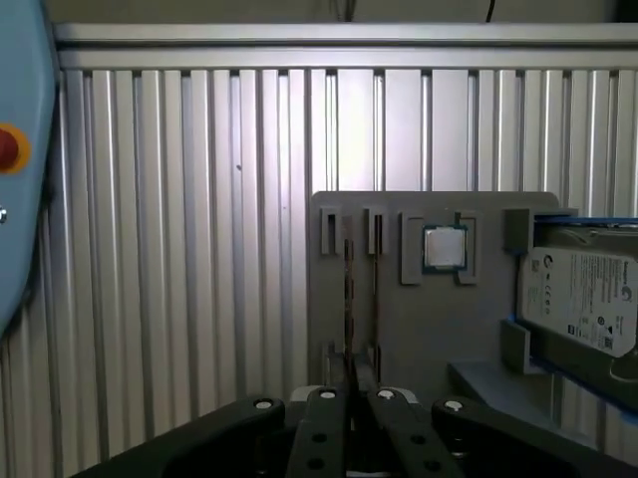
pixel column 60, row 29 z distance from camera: 31.0 centimeters.
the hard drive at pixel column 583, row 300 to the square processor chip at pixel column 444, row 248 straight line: 10.0 centimeters.
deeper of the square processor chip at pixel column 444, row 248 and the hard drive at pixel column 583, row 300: The square processor chip.
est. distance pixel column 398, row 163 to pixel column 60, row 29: 29.1 centimeters.
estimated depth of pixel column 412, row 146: 32.5 centimeters.
